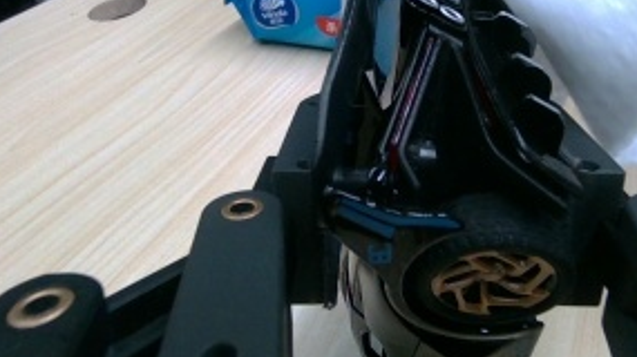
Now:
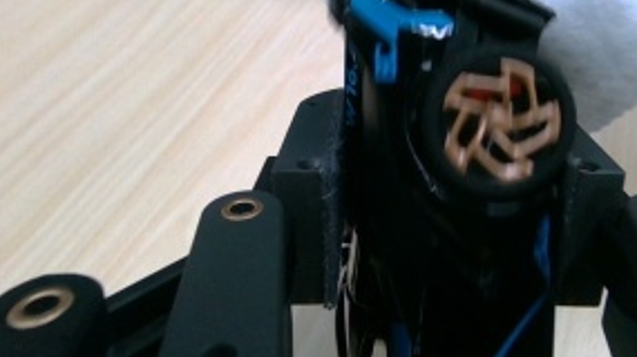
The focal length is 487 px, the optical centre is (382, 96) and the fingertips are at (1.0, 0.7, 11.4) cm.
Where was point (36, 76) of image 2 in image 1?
[69, 136]
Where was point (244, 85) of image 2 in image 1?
[261, 152]
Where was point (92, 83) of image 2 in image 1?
[120, 144]
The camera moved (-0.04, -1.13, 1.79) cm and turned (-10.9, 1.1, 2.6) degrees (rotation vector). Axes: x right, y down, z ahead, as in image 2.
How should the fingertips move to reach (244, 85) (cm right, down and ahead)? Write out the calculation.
Same point in image 1: (261, 152)
Lens distortion: small
Corrected for the turn = (261, 152) rotated by (10.9, -1.1, -2.6) degrees = (252, 65)
Shift in y = 65 − 85 = -20 px
Pixels from centre = 65 − 96 = -31 px
Depth = (focal length × move down − pixels from centre × move ahead) ÷ shift = (487 × (-1.13) − (-31) × 1.79) ÷ (-20) = (-550.31 − (-55.49)) ÷ (-20) = -494.82 ÷ (-20) = 24.7 cm
Right of the camera = (x − centre x) × depth ÷ focal length = (244 − 382) × 24.7 ÷ 487 = -7.0 cm
Down from the camera = (y − centre y) × depth ÷ focal length = (85 − 96) × 24.7 ÷ 487 = -0.6 cm
From the fingertips = (right, down, depth) − fingertips = (-7.0, -0.6, 24.7) − (1.0, 0.7, 11.4) = (-8.0, -1.3, 13.3) cm
Between the fingers? no
